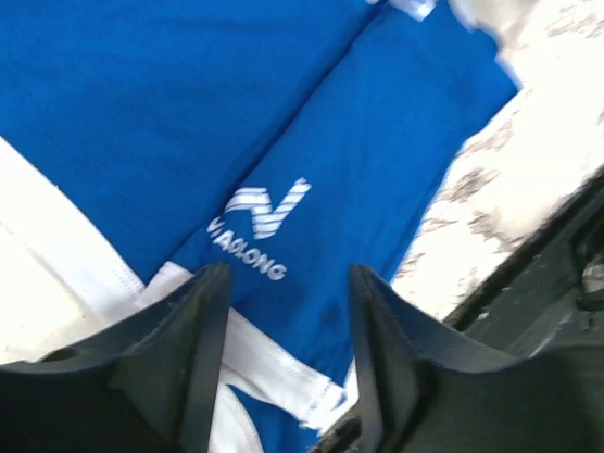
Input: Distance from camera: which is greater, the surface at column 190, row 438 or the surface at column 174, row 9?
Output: Looks like the surface at column 174, row 9.
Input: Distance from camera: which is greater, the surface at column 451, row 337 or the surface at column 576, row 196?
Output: Looks like the surface at column 576, row 196.
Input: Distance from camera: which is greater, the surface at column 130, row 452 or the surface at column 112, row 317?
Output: Looks like the surface at column 112, row 317.
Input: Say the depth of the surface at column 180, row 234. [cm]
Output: Maybe 16.4 centimeters.
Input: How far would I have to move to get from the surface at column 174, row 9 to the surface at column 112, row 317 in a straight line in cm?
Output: Somewhere around 11.4 centimeters.
